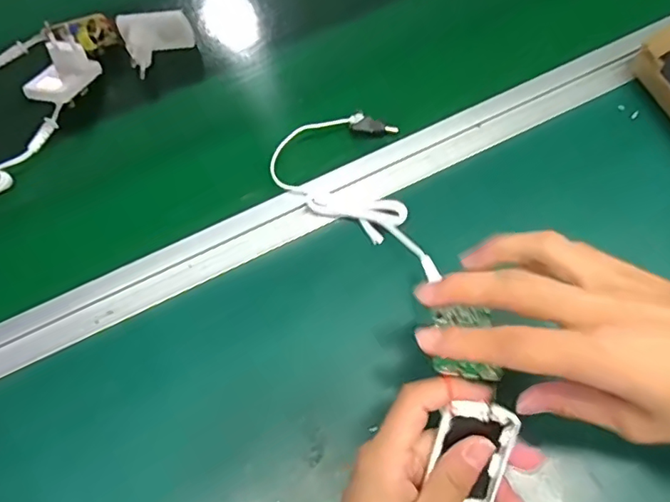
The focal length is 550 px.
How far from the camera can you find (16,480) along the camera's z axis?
36.1 cm

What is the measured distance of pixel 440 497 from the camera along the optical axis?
27.4 cm

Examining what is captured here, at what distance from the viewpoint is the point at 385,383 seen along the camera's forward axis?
0.37 metres

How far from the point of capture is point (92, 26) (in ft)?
1.59

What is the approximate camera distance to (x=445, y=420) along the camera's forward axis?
285 mm

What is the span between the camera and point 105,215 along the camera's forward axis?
500 mm

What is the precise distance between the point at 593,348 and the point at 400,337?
0.545 feet

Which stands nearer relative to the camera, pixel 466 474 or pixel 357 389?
pixel 466 474

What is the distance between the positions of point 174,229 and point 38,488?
9.74 inches

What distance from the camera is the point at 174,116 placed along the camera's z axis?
0.53 metres

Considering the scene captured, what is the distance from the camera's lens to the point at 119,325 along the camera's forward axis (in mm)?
407

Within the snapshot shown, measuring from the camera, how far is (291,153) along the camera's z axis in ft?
1.47

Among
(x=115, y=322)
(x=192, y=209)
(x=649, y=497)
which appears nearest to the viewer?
(x=649, y=497)

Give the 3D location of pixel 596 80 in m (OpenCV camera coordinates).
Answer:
(0.214, -0.140, 0.440)

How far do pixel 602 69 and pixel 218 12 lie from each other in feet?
1.91

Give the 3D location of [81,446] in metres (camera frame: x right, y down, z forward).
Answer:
(-0.172, 0.132, 0.376)

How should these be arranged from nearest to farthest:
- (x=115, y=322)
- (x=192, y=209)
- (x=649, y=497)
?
(x=649, y=497) < (x=115, y=322) < (x=192, y=209)

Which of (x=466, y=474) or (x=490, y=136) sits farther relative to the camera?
(x=490, y=136)

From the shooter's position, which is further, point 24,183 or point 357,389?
point 24,183

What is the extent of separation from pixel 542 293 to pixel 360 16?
0.84 m

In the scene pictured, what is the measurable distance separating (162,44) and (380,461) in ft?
1.36

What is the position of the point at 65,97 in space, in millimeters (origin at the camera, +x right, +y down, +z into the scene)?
(-225, -128, 462)

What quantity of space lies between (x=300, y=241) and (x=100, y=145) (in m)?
0.22
